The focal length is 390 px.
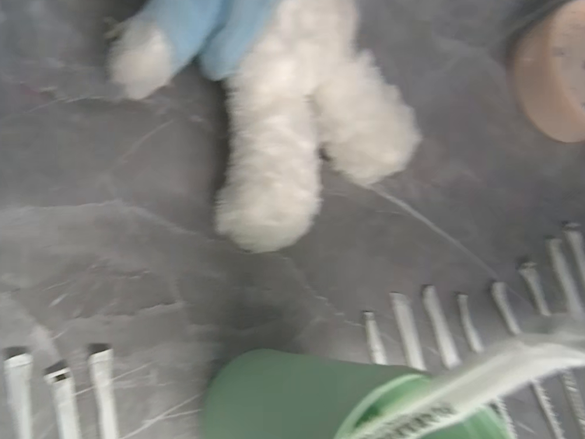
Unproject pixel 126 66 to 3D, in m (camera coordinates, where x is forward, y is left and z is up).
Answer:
(0.251, 0.110, 0.095)

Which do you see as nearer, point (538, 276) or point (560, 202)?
point (538, 276)

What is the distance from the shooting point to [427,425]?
180 mm

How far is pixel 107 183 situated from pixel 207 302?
0.373 feet

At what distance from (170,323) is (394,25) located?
344mm

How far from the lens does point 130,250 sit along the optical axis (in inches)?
10.65

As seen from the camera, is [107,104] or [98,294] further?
[107,104]

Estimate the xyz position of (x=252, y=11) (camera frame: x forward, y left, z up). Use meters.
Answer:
(0.251, 0.027, 0.117)

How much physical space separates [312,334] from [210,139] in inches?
6.67

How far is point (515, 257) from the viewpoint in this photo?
0.439 metres

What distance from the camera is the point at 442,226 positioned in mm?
407

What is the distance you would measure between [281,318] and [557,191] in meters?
0.329

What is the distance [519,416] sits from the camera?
1.310ft

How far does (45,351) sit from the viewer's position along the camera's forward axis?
229mm

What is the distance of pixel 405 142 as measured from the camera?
1.114 ft

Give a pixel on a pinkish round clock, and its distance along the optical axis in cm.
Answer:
[580,70], 48.2 cm

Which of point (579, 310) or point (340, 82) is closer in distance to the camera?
point (340, 82)

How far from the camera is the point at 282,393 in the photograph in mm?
204
